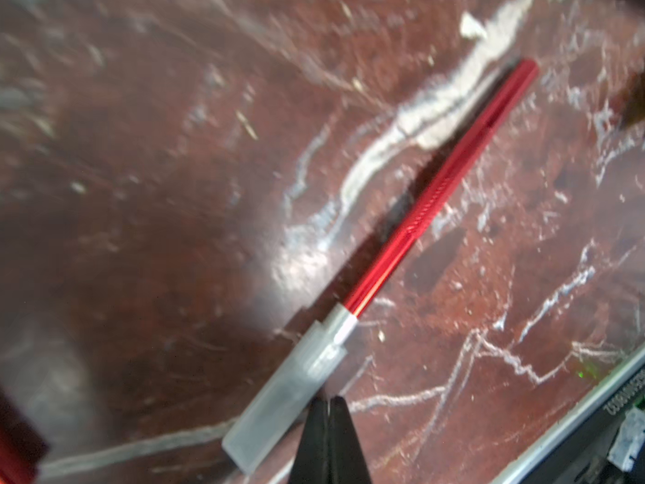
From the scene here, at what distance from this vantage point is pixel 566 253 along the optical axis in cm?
14.2

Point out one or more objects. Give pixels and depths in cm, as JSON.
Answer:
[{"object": "capped red knife", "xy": [436, 188], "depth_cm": 9.8}, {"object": "counter", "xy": [126, 149], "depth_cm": 6.5}]

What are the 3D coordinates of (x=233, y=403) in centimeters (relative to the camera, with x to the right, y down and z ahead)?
(-2.6, 4.3, 9.0)

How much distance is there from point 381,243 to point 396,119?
35mm

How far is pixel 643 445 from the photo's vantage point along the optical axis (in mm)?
182

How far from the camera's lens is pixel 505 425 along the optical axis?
0.156m

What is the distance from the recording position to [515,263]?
0.128m

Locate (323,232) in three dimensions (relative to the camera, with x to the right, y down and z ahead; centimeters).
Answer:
(0.0, -0.3, 8.9)

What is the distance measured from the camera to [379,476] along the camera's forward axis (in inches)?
4.93

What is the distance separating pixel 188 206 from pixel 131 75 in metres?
0.027

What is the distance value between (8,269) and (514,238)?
153mm

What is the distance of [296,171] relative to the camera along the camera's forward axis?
8.1cm

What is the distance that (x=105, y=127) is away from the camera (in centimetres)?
6.3

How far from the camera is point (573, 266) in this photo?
14.7cm

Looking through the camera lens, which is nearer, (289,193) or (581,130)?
(289,193)

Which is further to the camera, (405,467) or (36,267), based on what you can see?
(405,467)

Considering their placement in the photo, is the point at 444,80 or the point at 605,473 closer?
the point at 444,80

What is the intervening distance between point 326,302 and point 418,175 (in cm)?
4.7
